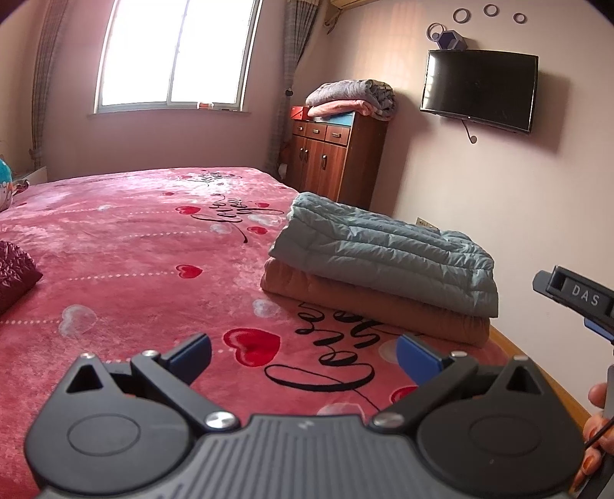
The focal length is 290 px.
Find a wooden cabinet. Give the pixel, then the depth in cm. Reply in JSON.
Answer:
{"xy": [334, 161], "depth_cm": 183.1}

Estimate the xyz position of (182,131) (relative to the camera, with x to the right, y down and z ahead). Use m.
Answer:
(-1.041, -1.184, 2.069)

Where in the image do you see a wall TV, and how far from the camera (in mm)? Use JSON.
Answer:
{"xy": [478, 90], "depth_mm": 983}

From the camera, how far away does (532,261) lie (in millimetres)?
991

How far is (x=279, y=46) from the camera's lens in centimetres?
203.9

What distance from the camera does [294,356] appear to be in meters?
0.39

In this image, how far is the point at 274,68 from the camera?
2145mm

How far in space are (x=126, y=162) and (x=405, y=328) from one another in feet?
7.98

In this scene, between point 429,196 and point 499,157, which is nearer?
point 499,157

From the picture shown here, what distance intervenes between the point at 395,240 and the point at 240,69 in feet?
8.20

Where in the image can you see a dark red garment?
(15, 272)

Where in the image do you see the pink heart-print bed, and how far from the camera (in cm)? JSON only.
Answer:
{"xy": [134, 250], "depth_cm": 57.4}

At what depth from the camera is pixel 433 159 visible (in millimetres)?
1433

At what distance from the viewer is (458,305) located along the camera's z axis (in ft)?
1.41

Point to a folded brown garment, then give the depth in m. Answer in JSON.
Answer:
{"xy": [376, 307], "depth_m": 0.479}

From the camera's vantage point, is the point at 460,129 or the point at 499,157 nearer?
the point at 499,157

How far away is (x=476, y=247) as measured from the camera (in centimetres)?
50.3

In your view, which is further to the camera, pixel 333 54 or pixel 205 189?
pixel 333 54

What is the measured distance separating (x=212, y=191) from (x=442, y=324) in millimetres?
939

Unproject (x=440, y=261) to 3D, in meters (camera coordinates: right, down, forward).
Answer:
(0.241, -0.017, 0.470)

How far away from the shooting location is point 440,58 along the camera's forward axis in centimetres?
111.3

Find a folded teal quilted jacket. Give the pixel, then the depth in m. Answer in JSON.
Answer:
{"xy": [383, 250], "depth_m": 0.458}

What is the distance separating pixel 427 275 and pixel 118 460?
47.0 centimetres
